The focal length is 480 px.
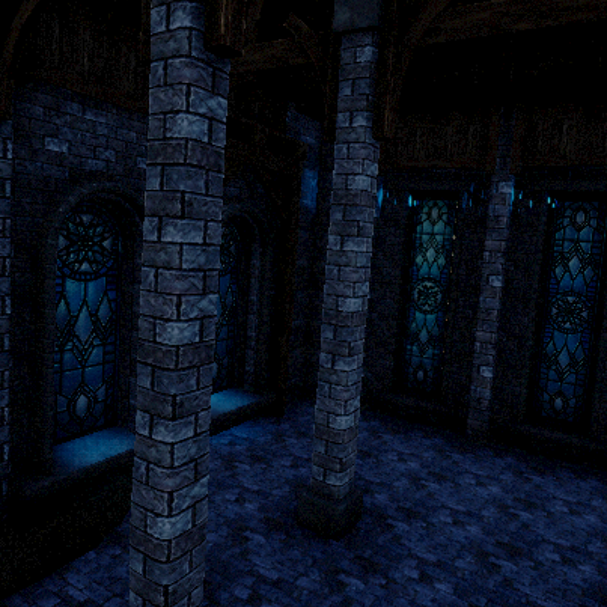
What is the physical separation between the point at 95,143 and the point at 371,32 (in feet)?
13.7

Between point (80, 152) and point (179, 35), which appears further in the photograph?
point (80, 152)

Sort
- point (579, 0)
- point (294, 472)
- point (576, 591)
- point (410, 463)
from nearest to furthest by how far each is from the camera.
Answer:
1. point (579, 0)
2. point (576, 591)
3. point (294, 472)
4. point (410, 463)

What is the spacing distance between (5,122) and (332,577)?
687 cm

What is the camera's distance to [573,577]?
6183 mm

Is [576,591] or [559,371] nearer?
[576,591]

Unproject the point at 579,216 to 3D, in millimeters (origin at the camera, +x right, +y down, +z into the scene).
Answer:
(5577, -1767, 9395)

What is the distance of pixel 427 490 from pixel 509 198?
593cm

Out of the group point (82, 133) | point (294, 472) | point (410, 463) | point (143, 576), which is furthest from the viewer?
point (410, 463)

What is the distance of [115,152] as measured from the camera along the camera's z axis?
738 centimetres

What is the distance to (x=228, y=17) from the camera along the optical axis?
3586 millimetres

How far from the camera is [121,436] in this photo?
825cm

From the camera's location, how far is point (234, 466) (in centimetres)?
881

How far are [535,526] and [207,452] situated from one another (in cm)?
569

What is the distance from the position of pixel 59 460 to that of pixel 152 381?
4.32m

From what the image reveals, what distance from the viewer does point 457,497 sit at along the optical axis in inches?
317

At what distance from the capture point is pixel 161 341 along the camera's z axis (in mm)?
3973

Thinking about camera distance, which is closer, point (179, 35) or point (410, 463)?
point (179, 35)

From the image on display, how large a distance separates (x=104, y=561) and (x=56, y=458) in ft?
6.18

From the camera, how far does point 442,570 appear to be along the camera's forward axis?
6.24m

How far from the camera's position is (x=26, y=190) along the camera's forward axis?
6408 millimetres

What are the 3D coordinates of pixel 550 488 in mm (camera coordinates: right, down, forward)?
(4430, 3306, 8509)

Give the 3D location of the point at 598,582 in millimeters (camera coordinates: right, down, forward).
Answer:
(3800, 3573, 6117)
